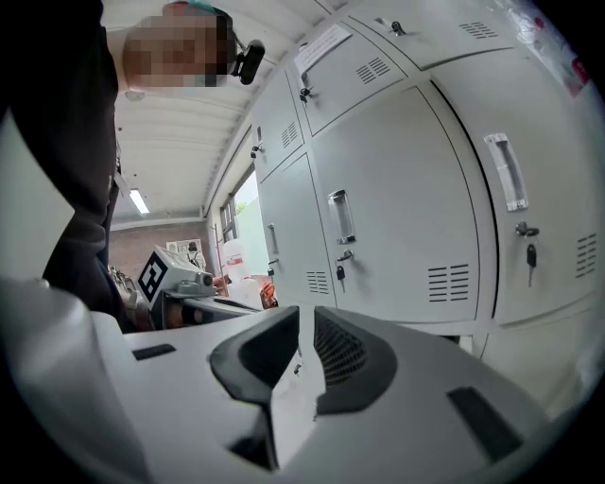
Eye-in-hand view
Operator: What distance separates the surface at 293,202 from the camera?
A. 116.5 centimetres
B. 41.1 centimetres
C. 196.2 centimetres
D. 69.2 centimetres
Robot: B. 41.1 centimetres
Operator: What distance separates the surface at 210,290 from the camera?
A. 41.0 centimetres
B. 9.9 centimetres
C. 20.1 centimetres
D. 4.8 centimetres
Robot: C. 20.1 centimetres
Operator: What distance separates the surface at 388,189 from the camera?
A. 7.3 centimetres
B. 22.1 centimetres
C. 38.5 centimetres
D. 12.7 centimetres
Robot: B. 22.1 centimetres
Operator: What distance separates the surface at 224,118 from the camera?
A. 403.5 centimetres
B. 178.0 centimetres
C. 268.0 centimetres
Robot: B. 178.0 centimetres
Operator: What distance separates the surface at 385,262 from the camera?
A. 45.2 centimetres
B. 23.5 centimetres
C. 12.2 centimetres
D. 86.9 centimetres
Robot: B. 23.5 centimetres
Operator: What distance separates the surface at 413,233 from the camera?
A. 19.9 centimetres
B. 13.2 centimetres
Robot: A. 19.9 centimetres
